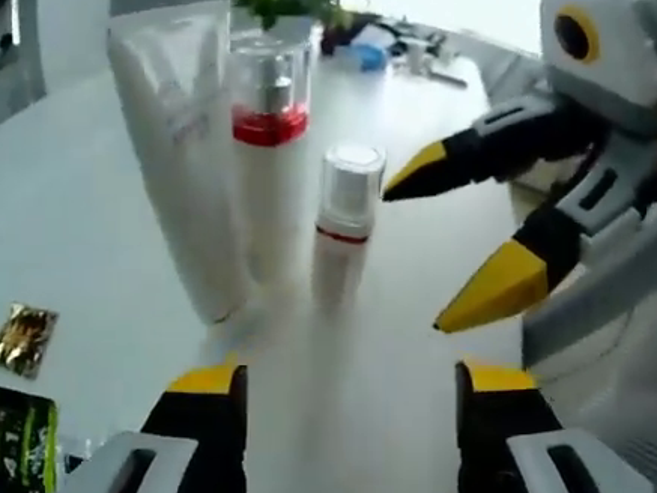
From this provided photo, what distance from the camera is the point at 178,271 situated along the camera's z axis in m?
0.143

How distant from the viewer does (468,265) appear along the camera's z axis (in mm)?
268

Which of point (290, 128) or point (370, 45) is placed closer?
point (290, 128)

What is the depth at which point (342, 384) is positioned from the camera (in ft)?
0.606

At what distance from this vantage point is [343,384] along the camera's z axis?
18.5cm

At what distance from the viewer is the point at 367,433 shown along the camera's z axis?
0.532 ft

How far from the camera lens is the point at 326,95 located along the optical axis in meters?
0.558

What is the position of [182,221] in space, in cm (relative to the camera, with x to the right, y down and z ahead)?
(-5.7, -0.9, 11.6)

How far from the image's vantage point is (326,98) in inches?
21.37

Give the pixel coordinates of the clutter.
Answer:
[391, 48]

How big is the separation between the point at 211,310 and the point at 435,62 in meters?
1.182

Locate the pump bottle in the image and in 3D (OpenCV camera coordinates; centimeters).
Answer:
(269, 161), at (-2.9, -4.1, 15.0)

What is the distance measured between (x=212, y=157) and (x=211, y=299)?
76 mm

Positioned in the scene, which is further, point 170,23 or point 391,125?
point 391,125

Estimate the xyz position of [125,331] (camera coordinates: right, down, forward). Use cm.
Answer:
(-14.4, 6.2, 18.8)

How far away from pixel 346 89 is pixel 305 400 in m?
0.594

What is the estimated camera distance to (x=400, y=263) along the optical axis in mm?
262

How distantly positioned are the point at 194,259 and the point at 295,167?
0.071 metres

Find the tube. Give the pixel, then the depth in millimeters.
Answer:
[178, 145], 97 millimeters

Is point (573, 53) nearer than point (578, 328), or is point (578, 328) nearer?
point (573, 53)
